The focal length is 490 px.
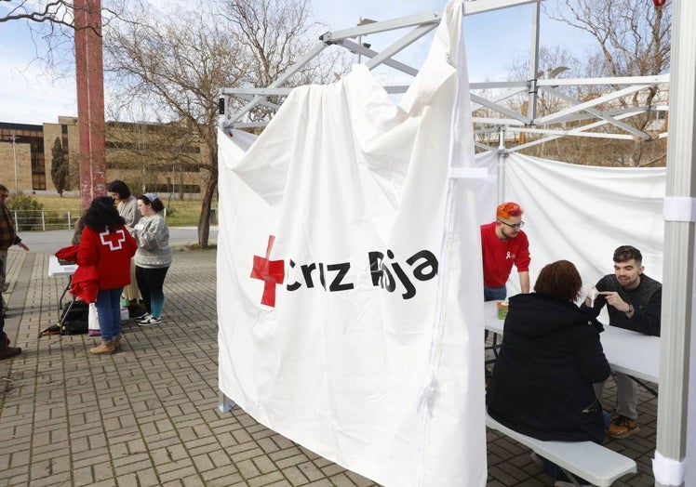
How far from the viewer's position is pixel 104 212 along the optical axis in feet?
15.9

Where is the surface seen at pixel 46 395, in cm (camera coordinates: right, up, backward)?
(-256, -129, -418)

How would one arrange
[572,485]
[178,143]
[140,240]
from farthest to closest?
[178,143]
[140,240]
[572,485]

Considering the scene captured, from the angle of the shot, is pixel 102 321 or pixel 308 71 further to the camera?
pixel 308 71

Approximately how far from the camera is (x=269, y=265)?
9.82ft

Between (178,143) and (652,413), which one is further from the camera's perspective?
(178,143)

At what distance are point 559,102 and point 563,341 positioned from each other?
51.8 feet

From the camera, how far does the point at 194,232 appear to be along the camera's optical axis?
942 inches

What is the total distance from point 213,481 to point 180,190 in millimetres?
15989

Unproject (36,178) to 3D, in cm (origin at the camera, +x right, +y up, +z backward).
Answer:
(-4275, 888, -6769)

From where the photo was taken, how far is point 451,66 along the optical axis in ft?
6.12

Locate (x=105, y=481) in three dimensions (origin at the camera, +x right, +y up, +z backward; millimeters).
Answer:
(-1436, -1414, -2920)

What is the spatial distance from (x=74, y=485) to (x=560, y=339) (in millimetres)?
2856

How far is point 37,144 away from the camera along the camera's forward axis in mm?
69500

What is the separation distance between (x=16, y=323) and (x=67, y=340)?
1323 millimetres

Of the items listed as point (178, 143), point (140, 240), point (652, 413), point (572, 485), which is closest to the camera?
point (572, 485)

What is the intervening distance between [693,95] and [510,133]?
22.1 ft

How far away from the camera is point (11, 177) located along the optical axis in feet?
201

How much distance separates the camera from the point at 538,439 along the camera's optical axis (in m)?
2.52

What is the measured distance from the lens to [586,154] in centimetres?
1503

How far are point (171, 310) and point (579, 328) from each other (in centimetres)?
612

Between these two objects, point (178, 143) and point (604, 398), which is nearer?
point (604, 398)

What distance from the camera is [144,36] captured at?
42.7 feet
